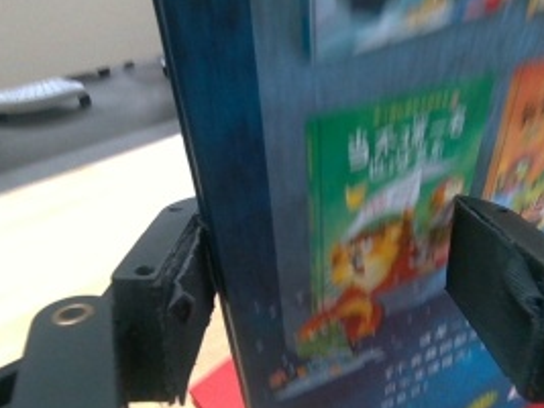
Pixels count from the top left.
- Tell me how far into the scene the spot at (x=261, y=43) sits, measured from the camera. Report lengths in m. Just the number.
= 0.06
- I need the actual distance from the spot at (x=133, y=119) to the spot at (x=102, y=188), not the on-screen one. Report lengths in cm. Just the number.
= 138
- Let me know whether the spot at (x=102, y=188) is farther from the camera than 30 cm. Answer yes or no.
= yes
